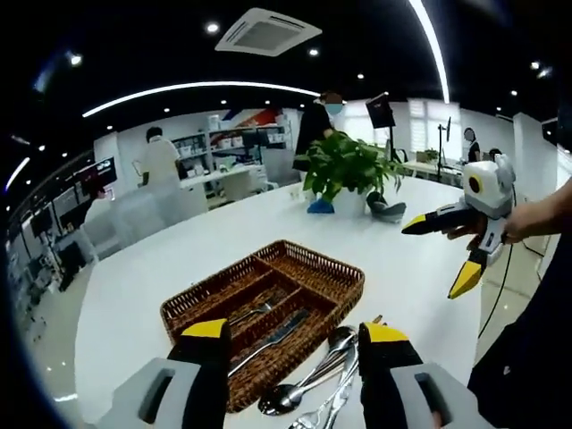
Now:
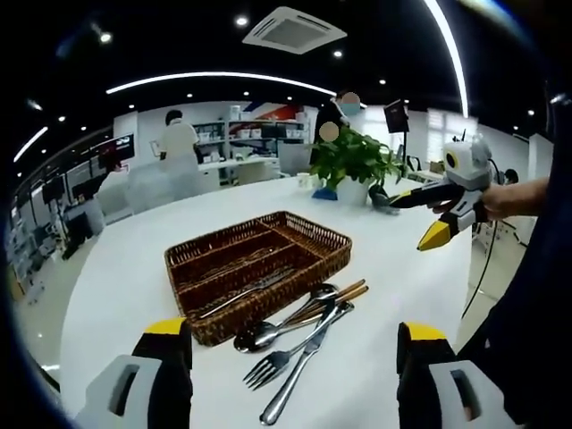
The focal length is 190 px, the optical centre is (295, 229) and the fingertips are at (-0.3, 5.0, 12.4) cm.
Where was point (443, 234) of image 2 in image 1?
[475, 276]
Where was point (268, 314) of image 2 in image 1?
[288, 372]
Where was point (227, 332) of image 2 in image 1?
[249, 400]
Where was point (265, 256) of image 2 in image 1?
[273, 308]
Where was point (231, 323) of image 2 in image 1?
[253, 392]
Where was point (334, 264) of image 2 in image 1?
[348, 304]
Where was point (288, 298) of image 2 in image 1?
[306, 353]
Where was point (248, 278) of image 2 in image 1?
[258, 332]
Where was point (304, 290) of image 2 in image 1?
[321, 339]
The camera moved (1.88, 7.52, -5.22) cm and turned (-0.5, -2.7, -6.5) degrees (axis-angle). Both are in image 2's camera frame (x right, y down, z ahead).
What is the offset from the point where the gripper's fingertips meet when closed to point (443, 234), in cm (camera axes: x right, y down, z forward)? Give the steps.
In image 1: (475, 276)
Lens distortion: too large to triangulate
Depth ≈ 17.0 cm
Right of the camera ≈ 17.1 cm
Down from the camera ≈ 0.6 cm
Offset = (right, down, depth) - fingertips = (17.1, 0.6, 17.0) - (-0.3, 5.0, 12.4) = (17.4, -4.4, 4.6) cm
Would the fingertips close on that exact spot? no
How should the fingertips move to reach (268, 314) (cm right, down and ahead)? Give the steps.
In image 1: (288, 372)
Lens distortion: too large to triangulate
Depth ≈ 27.8 cm
Right of the camera ≈ -4.3 cm
Down from the camera ≈ 13.4 cm
Offset = (right, down, depth) - fingertips = (-4.3, 13.4, 27.8) - (-0.3, 5.0, 12.4) = (-4.0, 8.4, 15.4) cm
Would the fingertips close on that exact spot? no
